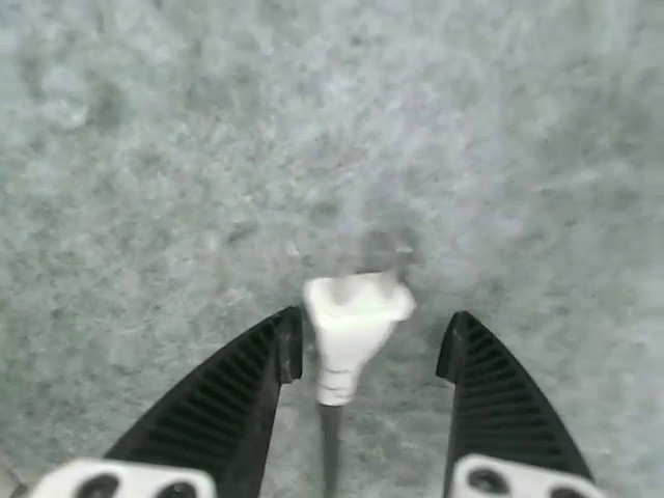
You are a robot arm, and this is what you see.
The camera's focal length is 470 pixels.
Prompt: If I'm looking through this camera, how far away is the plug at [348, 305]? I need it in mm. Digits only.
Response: 128

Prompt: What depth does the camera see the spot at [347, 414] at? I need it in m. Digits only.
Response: 0.151

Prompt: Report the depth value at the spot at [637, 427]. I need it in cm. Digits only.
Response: 16.5

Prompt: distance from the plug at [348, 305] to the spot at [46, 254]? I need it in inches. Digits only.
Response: 3.1

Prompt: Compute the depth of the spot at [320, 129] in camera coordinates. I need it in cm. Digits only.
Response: 11.3

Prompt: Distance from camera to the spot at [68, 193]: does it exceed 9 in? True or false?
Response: false

